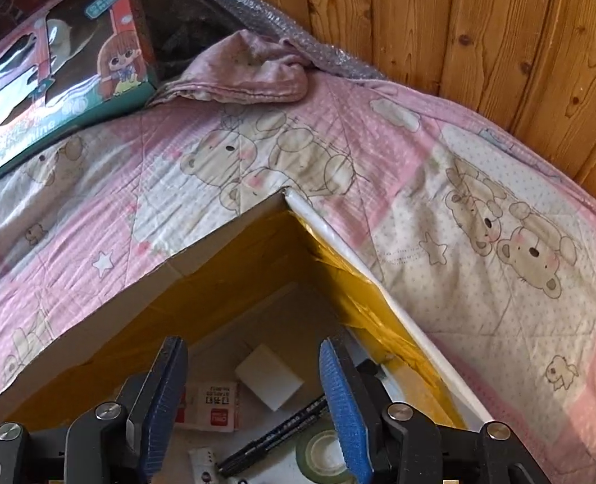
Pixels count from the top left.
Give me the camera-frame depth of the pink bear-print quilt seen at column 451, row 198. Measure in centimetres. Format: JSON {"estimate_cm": 30.4}
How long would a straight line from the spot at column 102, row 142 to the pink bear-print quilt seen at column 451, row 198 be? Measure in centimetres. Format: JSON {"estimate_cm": 39.1}
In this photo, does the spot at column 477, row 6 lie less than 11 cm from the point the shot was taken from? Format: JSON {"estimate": false}
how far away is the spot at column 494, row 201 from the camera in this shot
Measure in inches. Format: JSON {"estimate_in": 11.8}
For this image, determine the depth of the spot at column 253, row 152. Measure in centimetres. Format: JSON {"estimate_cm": 35.4}
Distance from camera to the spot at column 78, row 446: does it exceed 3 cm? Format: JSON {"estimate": true}
